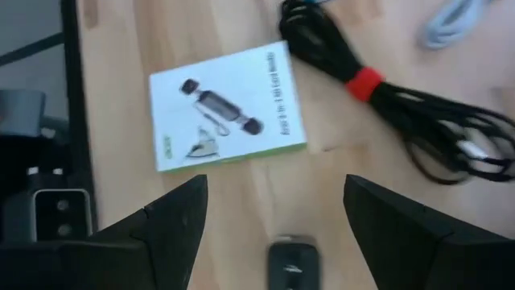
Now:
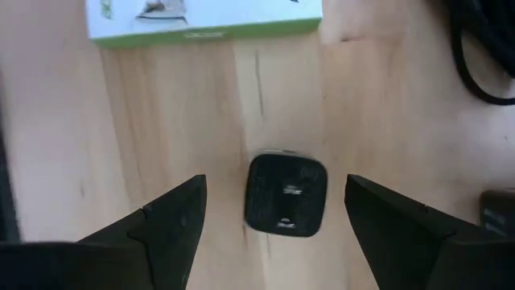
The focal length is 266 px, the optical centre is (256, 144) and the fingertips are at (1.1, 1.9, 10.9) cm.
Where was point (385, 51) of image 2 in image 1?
[356, 155]
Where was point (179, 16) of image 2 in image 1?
[213, 152]
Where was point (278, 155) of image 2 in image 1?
[285, 244]
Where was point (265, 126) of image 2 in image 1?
[278, 216]
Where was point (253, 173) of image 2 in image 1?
[270, 258]
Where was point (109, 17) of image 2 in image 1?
[170, 157]
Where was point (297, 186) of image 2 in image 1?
[300, 267]
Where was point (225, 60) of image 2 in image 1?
[246, 174]
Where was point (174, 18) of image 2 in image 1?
[210, 155]
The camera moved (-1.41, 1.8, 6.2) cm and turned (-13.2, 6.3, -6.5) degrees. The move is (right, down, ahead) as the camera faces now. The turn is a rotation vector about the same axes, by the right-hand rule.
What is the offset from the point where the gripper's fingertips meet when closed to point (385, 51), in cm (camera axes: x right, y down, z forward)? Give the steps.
In image 1: (356, 155)
Lens distortion: small
Without the rotation = (356, 155) rotated by (13.2, -6.3, 6.5) degrees = (326, 103)
Disparity in x = 326 − 385 = -59 px
Pixels from centre = 326 − 256 = 70 px
Depth = (focal length × move right − pixels from centre × move ahead) / disparity = (266 × (-1.41) − 70 × 6.2) / (-59) = (-375.06 − 434) / (-59) = -809.06 / (-59) = 13.7 cm
Right of the camera = (x − centre x) × depth / focal length = (385 − 256) × 13.7 / 266 = 6.6 cm
Down from the camera = (y − centre y) × depth / focal length = (51 − 144) × 13.7 / 266 = -4.8 cm
From the fingertips = (right, down, depth) − fingertips = (6.6, -4.8, 13.7) − (1.1, 1.9, 10.9) = (5.5, -6.7, 2.8) cm
Between the fingers? no
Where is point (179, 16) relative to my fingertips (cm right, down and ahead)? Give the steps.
In image 1: (213, 152)
Lens distortion: small
Without the rotation = (213, 152) rotated by (13.2, -6.3, 6.5) degrees = (184, 83)
Disparity in y = 83 − 16 = 67 px
Pixels from centre = 83 − 144 = -61 px
Depth = (focal length × move down − pixels from centre × move ahead) / disparity = (266 × 1.8 − (-61) × 6.2) / 67 = (478.8 − (-378.2)) / 67 = 857 / 67 = 12.8 cm
Right of the camera = (x − centre x) × depth / focal length = (179 − 256) × 12.8 / 266 = -3.7 cm
Down from the camera = (y − centre y) × depth / focal length = (16 − 144) × 12.8 / 266 = -6.2 cm
From the fingertips = (right, down, depth) − fingertips = (-3.7, -6.2, 12.8) − (1.1, 1.9, 10.9) = (-4.8, -8.1, 1.9) cm
Between the fingers? no
